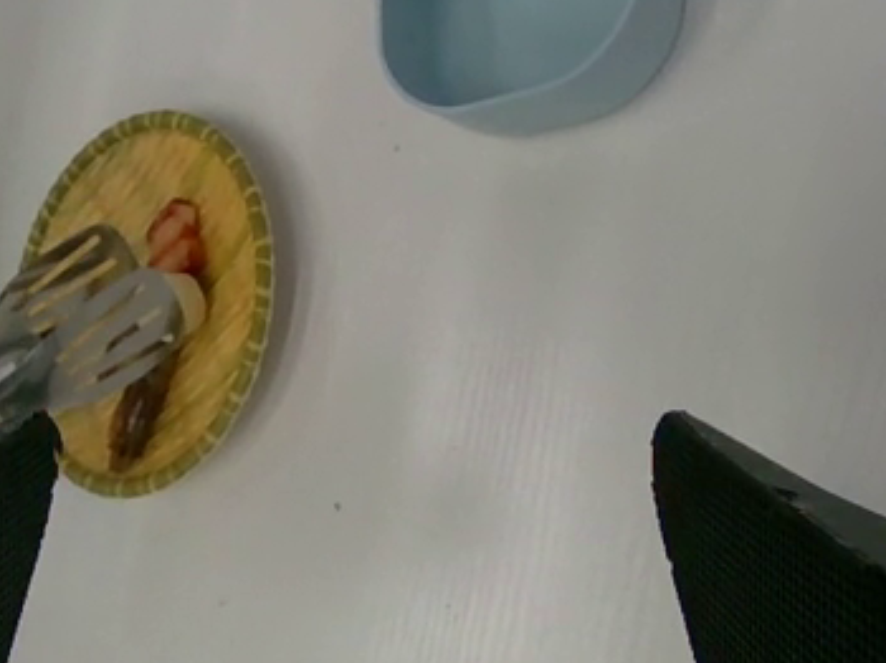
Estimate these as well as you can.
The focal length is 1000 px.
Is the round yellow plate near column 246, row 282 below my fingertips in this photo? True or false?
False.

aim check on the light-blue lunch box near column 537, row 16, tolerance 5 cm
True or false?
False.

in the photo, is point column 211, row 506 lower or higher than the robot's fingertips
In the photo, point column 211, row 506 appears lower than the robot's fingertips.

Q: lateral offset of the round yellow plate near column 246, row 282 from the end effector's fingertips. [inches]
1.9 in to the left or so.

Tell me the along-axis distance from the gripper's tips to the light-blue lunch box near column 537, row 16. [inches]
9.2 in or so.

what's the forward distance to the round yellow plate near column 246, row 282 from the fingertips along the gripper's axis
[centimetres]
Around 19.2 cm to go.

